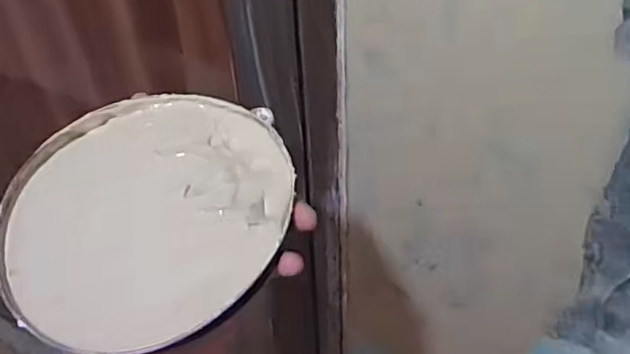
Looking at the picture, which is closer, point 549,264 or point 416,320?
point 549,264

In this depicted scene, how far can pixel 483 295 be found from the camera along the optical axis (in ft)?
1.909

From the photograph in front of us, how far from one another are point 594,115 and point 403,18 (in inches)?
5.65

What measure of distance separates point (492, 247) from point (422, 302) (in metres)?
0.130

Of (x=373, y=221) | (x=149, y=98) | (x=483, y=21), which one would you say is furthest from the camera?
(x=373, y=221)

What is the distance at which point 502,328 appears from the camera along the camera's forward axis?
0.603 metres

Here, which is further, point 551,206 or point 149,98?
point 551,206

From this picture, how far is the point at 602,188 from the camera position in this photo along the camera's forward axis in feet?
1.449

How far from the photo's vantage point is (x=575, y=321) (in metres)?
0.552

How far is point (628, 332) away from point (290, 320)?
47.2 cm

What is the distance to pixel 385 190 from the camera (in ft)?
1.791

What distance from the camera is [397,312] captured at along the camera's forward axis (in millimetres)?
674

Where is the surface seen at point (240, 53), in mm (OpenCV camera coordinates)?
(-67, -112, 517)

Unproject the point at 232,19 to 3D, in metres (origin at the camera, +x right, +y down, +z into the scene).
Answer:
(-0.071, -0.136, 0.490)

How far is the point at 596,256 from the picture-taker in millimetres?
490

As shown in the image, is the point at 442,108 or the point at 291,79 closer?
the point at 442,108

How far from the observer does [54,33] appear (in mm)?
998

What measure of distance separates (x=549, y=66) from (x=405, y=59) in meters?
0.099

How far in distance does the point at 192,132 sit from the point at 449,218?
0.920ft

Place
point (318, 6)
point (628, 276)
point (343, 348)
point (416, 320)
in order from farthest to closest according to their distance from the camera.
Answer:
point (343, 348) → point (416, 320) → point (628, 276) → point (318, 6)

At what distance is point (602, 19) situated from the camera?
35.2cm

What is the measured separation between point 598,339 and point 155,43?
2.265ft

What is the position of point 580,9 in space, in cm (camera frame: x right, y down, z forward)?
(16.1, -10.2, 35.4)
